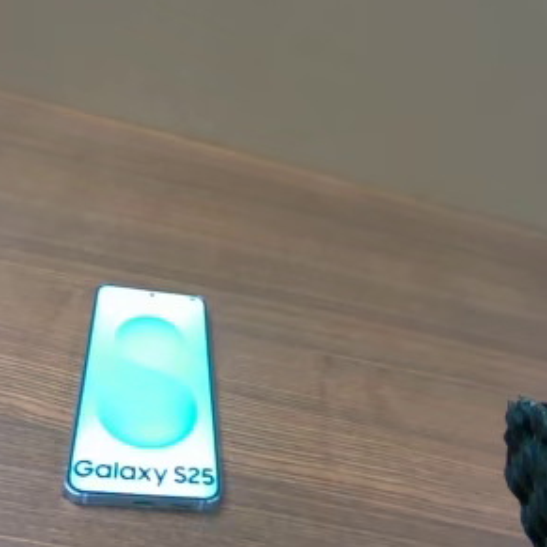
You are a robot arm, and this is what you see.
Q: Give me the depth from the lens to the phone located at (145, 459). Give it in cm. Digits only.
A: 28.0
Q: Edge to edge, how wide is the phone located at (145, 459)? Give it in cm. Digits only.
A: 6.9
